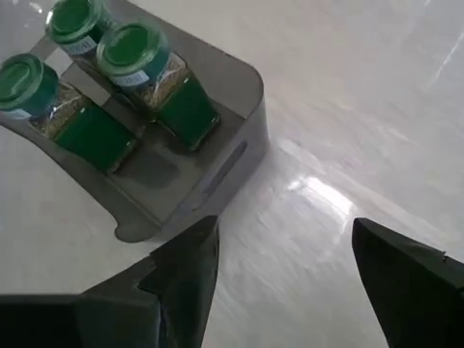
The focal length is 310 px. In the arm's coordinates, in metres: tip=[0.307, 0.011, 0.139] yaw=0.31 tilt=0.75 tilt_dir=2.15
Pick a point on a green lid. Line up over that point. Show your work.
Green lid: at (132, 49)
Where the gripper would land: (312, 263)
Gap right in the picture ≈ -0.102 m
Gap up in the picture ≈ 0.126 m
Picture right, in the arm's axes = (cos(yaw), sin(yaw)) = (cos(0.31), sin(0.31)) = (0.952, 0.305)
Picture up, in the arm's axes = (-sin(yaw), cos(yaw)) = (-0.305, 0.952)
Move = gap right * picture right + gap up * picture up = -0.102 * (0.952, 0.305) + 0.126 * (-0.305, 0.952) = (-0.136, 0.089) m
Target = tip + move = (0.307, 0.011) + (-0.136, 0.089) = (0.171, 0.100) m
Distance to move = sqrt((-0.136)^2 + 0.089^2) = 0.163 m
Lined up already (within 0.02 m)? 0.163 >= 0.02, so no
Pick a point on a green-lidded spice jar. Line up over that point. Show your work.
Green-lidded spice jar: at (27, 93)
Where the gripper would land: (312, 263)
Gap right in the picture ≈ -0.171 m
Gap up in the picture ≈ 0.099 m
Picture right, in the arm's axes = (cos(yaw), sin(yaw)) = (cos(0.31), sin(0.31)) = (0.952, 0.305)
Picture up, in the arm's axes = (-sin(yaw), cos(yaw)) = (-0.305, 0.952)
Move = gap right * picture right + gap up * picture up = -0.171 * (0.952, 0.305) + 0.099 * (-0.305, 0.952) = (-0.193, 0.042) m
Target = tip + move = (0.307, 0.011) + (-0.193, 0.042) = (0.114, 0.053) m
Distance to move = sqrt((-0.193)^2 + 0.042^2) = 0.198 m
Lined up already (within 0.02 m)? 0.198 >= 0.02, so no
